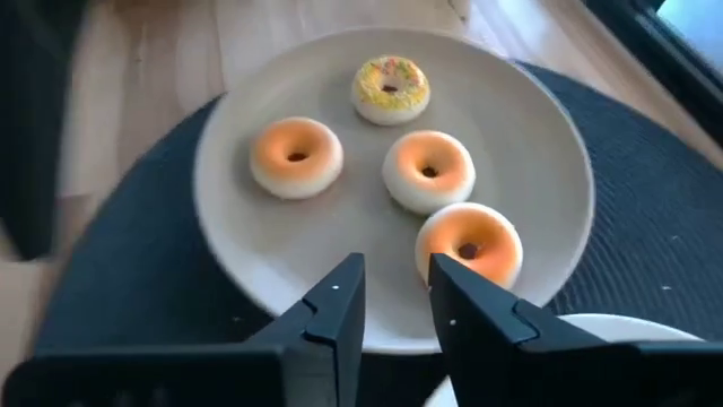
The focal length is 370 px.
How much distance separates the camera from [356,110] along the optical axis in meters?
0.229

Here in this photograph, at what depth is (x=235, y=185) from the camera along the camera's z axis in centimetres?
18.7

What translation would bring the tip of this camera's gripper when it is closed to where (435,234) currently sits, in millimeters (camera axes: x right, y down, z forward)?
(21, -4, 62)

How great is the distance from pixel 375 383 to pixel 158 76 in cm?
25.1

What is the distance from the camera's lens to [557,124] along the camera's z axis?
0.200 m

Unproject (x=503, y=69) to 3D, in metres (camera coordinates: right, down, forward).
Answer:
(0.081, -0.081, 0.220)

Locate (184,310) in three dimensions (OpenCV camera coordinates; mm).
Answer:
(-89, 51, 176)

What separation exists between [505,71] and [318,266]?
0.159 m

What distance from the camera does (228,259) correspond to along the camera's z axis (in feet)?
0.525

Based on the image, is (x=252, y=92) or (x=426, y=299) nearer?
(x=426, y=299)

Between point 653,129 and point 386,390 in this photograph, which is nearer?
point 386,390

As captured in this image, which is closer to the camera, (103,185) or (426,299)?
(426,299)

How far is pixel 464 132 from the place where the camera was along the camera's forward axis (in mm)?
224

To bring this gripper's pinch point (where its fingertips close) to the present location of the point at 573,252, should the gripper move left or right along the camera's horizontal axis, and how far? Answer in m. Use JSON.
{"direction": "right", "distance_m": 0.080}

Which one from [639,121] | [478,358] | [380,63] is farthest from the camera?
[639,121]

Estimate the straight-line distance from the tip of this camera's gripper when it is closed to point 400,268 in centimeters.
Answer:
7.2

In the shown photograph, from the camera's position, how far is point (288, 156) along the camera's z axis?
197mm

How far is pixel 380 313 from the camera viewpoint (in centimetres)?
16.6

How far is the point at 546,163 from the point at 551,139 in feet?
0.047

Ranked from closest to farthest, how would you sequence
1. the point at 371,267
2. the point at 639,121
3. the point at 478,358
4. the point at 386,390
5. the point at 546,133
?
1. the point at 478,358
2. the point at 386,390
3. the point at 371,267
4. the point at 546,133
5. the point at 639,121

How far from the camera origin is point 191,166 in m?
0.219

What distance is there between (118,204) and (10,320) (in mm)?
70

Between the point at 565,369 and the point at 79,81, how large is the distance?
0.330 metres

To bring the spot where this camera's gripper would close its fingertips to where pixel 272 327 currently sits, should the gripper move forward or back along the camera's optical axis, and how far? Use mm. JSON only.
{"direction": "back", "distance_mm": 46}

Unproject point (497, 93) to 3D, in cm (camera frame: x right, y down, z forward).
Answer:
(7.8, -6.7, 22.0)

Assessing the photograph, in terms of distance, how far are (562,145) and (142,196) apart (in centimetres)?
23.5

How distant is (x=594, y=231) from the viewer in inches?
7.93
